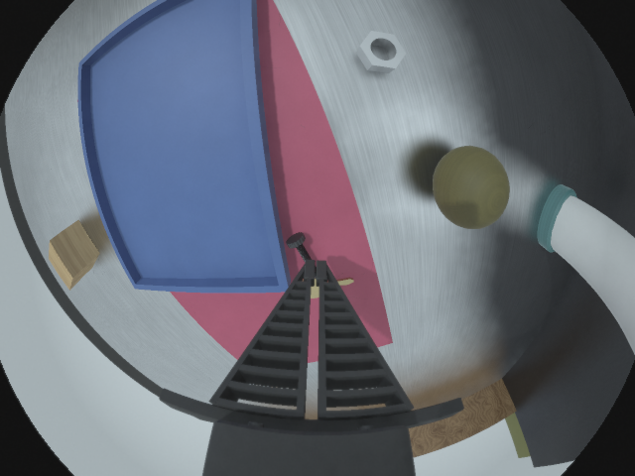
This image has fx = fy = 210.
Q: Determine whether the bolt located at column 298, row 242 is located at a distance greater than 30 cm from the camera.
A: nope
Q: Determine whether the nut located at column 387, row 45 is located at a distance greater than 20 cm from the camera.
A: nope
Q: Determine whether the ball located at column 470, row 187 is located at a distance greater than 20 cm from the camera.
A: nope
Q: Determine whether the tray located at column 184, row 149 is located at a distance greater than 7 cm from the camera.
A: yep
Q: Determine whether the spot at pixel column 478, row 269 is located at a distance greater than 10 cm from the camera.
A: yep
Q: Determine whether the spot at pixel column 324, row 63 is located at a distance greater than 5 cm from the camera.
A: yep
